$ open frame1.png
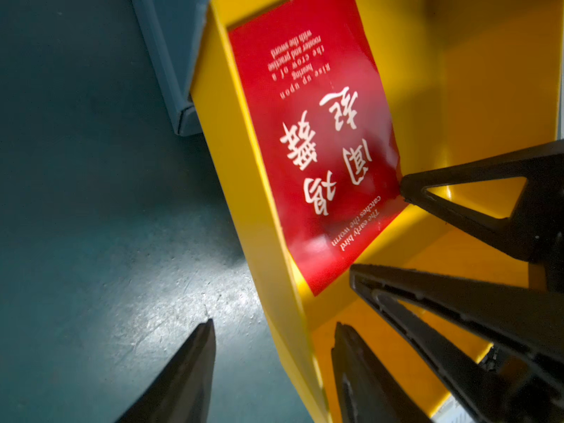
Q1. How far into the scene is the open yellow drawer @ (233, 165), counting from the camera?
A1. 0.083 m

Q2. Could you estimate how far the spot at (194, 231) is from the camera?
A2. 0.178 m

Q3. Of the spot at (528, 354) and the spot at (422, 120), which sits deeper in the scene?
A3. the spot at (422, 120)

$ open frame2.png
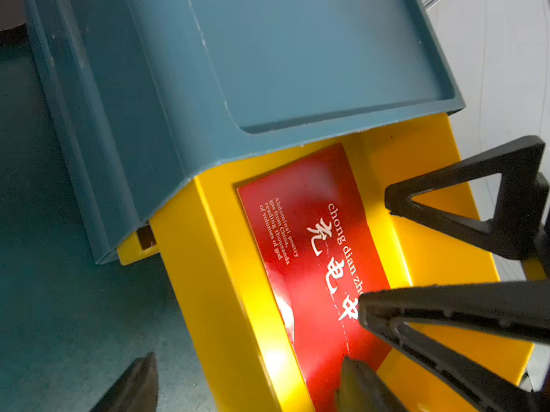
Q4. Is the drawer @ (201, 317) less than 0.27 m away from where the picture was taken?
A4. yes

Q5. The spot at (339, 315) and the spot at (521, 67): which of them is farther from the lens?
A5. the spot at (521, 67)

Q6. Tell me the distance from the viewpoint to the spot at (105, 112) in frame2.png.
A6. 0.122 m

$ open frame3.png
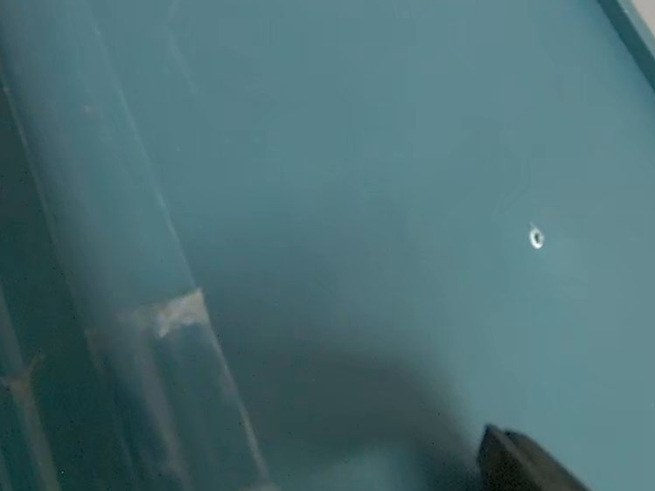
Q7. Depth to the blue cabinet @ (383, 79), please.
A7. 0.125 m

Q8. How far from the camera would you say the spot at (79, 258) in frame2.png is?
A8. 0.237 m

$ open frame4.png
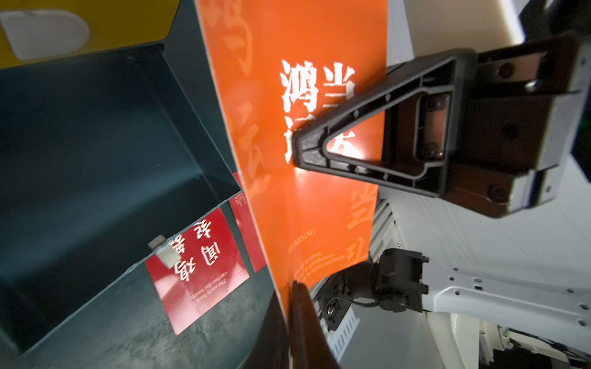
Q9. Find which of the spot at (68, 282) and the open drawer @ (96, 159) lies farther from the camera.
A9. the open drawer @ (96, 159)

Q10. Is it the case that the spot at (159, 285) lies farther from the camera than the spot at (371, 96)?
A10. yes

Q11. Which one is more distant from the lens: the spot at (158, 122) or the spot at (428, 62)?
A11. the spot at (158, 122)

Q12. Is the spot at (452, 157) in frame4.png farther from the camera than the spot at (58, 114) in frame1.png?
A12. no

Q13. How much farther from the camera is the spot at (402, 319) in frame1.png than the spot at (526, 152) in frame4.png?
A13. 0.031 m

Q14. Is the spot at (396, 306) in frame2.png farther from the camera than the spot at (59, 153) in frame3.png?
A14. yes

